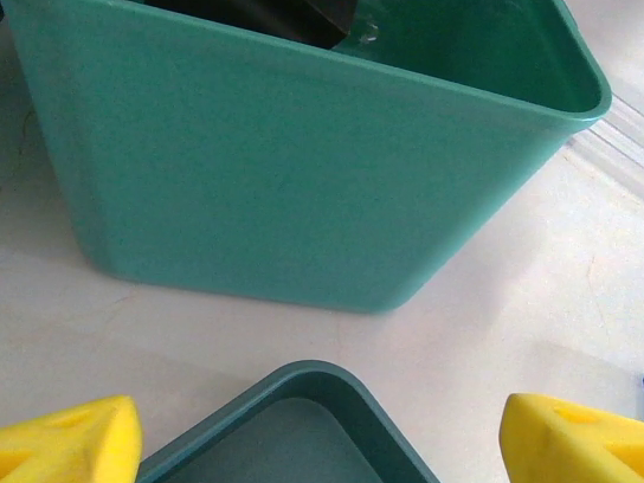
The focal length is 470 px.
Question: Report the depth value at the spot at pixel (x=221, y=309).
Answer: 0.191 m

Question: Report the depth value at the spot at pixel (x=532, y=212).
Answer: 0.285 m

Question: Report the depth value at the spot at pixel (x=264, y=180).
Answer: 0.131 m

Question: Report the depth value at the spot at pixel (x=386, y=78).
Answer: 0.102 m

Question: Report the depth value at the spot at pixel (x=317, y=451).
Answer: 0.168 m

